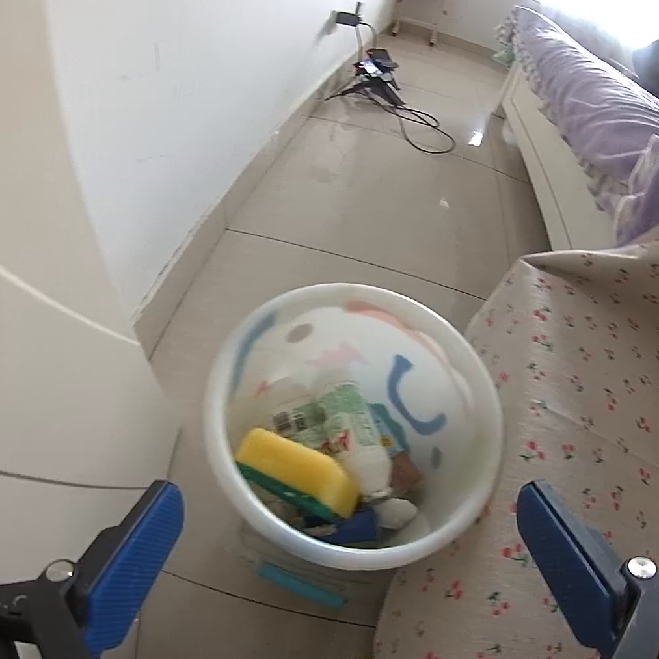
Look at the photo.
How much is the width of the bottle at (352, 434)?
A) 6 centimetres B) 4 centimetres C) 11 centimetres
B)
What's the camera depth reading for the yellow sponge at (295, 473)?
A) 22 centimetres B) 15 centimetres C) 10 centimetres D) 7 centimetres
A)
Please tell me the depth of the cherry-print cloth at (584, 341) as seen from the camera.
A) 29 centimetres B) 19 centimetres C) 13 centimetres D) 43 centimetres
A)
